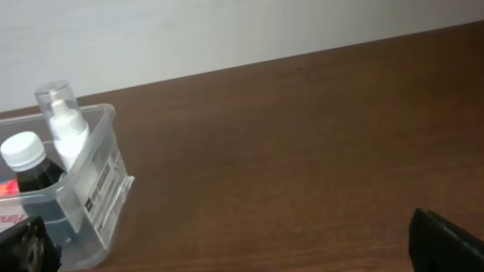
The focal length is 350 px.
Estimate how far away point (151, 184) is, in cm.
38.7
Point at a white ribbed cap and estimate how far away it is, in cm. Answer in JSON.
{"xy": [23, 152], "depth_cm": 28.8}
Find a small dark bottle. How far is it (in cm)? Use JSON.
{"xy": [38, 171], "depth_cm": 29.7}
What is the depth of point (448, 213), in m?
0.279
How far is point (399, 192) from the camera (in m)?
0.307
